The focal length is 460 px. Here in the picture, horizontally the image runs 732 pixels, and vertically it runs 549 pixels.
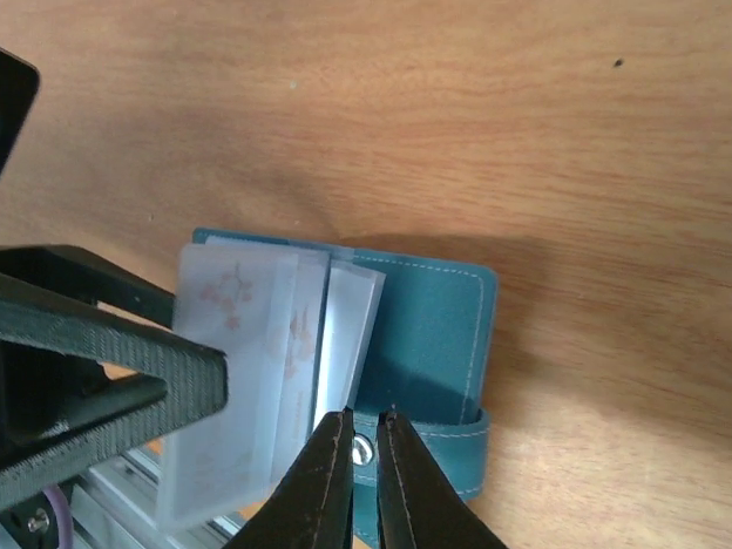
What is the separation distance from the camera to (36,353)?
0.15 metres

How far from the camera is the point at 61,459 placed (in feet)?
0.37

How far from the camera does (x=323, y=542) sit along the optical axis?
5.8cm

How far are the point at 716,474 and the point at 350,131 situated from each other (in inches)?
6.41

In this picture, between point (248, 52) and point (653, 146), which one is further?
point (248, 52)

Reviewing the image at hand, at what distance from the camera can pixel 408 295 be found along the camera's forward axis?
15.0cm

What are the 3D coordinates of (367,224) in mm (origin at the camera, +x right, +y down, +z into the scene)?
(1, -20, 182)

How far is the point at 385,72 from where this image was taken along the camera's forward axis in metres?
0.18

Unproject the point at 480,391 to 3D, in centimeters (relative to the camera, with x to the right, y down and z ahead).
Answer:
(3.4, 3.5, 13.7)

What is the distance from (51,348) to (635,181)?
0.535 ft

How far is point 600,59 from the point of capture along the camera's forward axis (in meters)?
0.14

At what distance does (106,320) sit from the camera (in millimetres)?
115

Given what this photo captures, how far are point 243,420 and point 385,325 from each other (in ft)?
0.18

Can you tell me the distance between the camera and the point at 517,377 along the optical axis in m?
0.15

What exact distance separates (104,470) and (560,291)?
0.29 meters

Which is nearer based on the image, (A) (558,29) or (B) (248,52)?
(A) (558,29)

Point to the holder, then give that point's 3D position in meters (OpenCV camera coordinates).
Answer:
(435, 336), at (0.021, 0.019, 0.143)

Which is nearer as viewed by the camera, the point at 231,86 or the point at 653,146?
the point at 653,146
